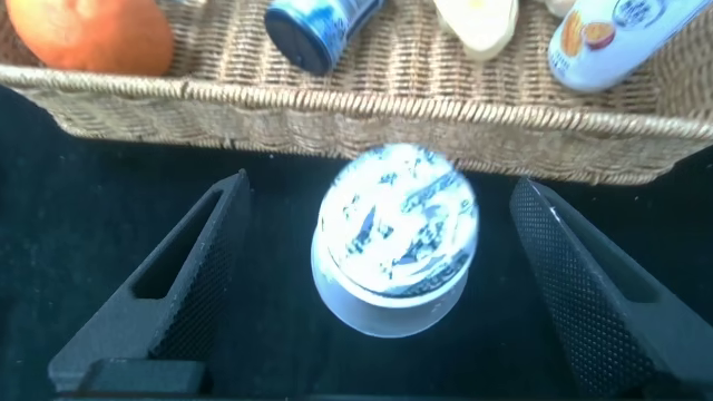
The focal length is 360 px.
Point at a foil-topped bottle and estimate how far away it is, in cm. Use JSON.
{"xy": [394, 240], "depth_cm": 6.7}
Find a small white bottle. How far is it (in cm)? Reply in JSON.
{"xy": [613, 31], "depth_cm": 17.9}
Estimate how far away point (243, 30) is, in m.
0.252
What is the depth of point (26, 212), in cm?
22.8
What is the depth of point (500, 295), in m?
0.199
